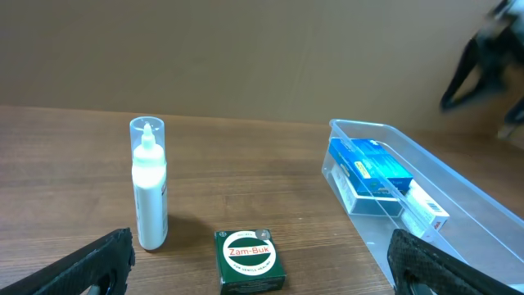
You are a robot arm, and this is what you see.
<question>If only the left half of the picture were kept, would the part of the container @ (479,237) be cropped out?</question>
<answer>yes</answer>
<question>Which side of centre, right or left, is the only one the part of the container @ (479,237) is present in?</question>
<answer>right</answer>
